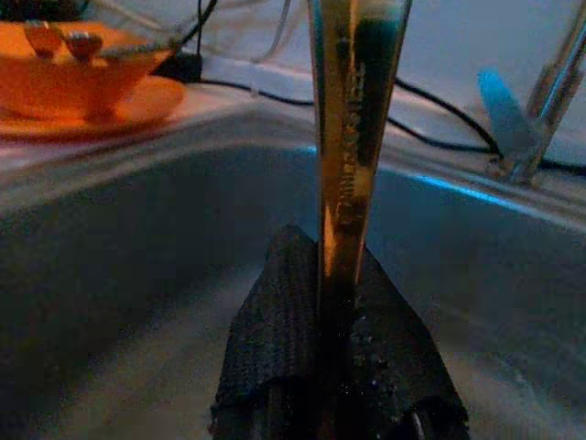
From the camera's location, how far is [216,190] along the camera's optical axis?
12.64 inches

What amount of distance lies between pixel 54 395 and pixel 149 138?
19.7cm

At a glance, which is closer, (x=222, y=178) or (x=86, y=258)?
(x=86, y=258)

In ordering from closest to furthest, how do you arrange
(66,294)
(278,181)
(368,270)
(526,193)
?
(368,270)
(66,294)
(526,193)
(278,181)

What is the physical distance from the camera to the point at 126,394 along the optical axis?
0.908ft

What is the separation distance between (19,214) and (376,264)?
0.703 feet

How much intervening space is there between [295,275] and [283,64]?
406mm

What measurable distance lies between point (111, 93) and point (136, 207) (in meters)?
0.101

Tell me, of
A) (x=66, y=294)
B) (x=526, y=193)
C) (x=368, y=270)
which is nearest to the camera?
(x=368, y=270)

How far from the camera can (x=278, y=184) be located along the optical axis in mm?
340

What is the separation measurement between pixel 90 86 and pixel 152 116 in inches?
2.05

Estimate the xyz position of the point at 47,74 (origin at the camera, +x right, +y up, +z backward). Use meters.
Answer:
(-0.167, 0.095, -0.252)

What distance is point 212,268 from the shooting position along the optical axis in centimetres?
34.9

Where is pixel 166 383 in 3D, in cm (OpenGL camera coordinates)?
(-10.0, -13.6, -29.4)

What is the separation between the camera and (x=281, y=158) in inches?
13.16

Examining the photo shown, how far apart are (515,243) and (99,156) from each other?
0.313 m

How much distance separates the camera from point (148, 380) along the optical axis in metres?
0.290

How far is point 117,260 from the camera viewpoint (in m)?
0.266

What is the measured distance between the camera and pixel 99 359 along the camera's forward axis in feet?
0.896

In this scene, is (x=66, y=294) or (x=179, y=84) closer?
(x=66, y=294)

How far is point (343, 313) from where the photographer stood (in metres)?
0.068

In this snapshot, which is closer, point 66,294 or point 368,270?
point 368,270

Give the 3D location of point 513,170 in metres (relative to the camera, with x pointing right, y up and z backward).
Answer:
(0.176, 0.035, -0.291)
